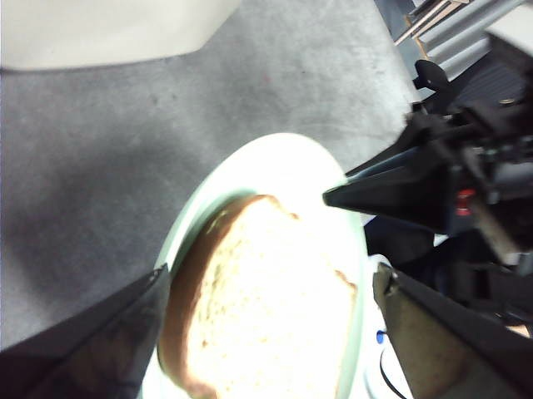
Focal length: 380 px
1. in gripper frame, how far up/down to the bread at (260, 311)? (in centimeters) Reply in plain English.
It's 2.4 centimetres down in the gripper's frame.
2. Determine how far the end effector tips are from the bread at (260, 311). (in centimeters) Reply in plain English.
The gap is 2.7 centimetres.
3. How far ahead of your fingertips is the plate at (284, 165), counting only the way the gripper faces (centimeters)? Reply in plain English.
The plate at (284, 165): 8.7 centimetres.
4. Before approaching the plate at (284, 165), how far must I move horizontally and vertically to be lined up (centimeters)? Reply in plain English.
You'd go 0.7 centimetres right and 1.6 centimetres up.
